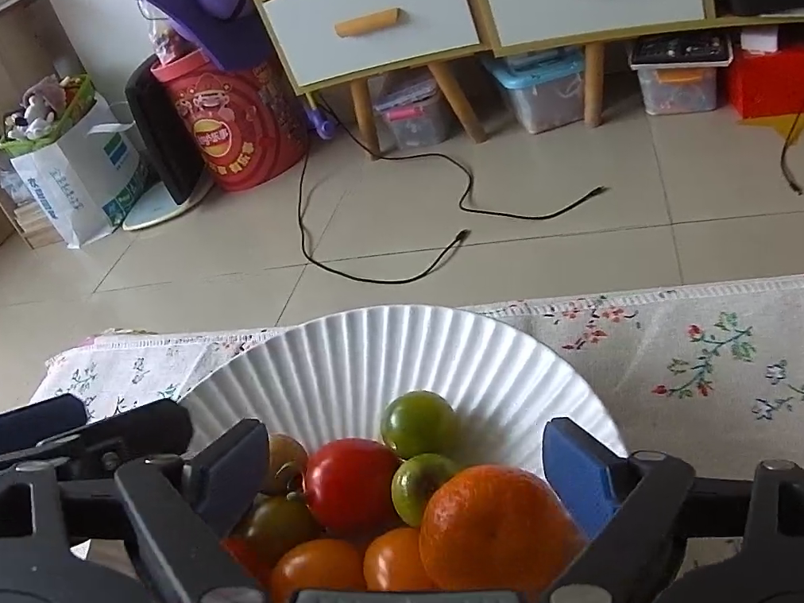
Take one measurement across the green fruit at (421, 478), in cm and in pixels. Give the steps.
Actual size ≈ 2.3 cm
Opposite edges: (397, 513), (439, 455)
Size in the image = √((439 − 397)² + (513 − 455)²) = 72 px
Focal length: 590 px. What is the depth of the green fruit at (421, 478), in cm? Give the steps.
Depth = focal length × actual size / size in the image = 590 × 2.3 / 72 = 18.8 cm
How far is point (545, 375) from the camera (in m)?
0.198
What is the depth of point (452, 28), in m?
0.920
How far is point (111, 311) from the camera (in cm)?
112.2
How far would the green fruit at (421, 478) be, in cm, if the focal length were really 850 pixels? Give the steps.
Depth = focal length × actual size / size in the image = 850 × 2.3 / 72 = 27.2 cm
